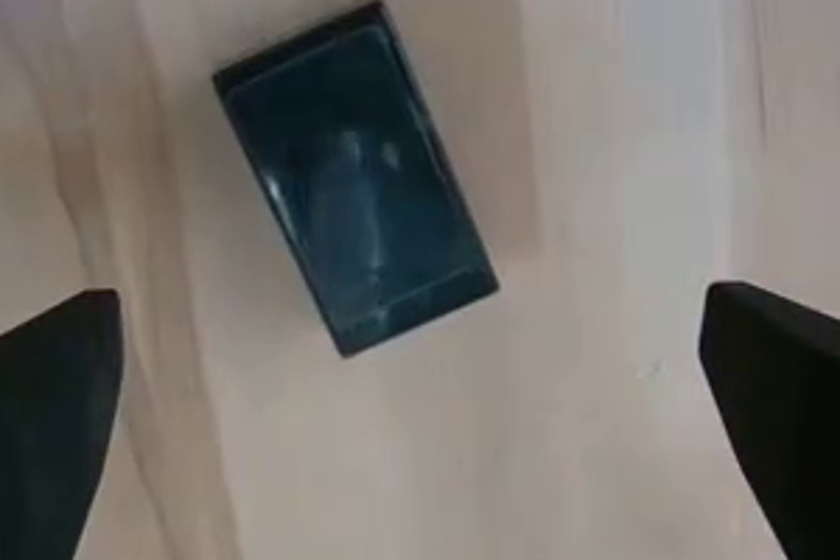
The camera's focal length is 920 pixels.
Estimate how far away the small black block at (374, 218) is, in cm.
17.3
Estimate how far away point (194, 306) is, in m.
0.187
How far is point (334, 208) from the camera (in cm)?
16.9
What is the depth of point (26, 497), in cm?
8.1
